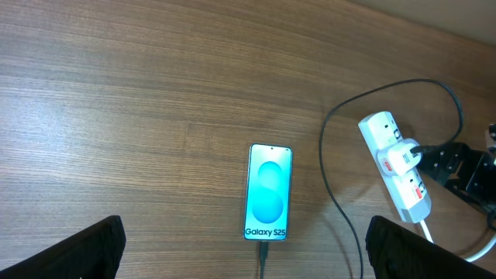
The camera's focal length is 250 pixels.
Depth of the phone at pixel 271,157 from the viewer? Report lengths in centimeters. 39.9 cm
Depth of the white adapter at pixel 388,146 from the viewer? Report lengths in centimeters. 42.7 cm
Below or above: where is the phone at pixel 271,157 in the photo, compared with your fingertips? Above
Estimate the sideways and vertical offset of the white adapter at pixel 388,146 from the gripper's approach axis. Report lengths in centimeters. Right: 23.9 cm, down: 12.6 cm
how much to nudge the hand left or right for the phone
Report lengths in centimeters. Right: 3.7 cm
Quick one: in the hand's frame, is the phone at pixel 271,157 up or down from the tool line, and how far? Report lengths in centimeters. Down: 12.8 cm
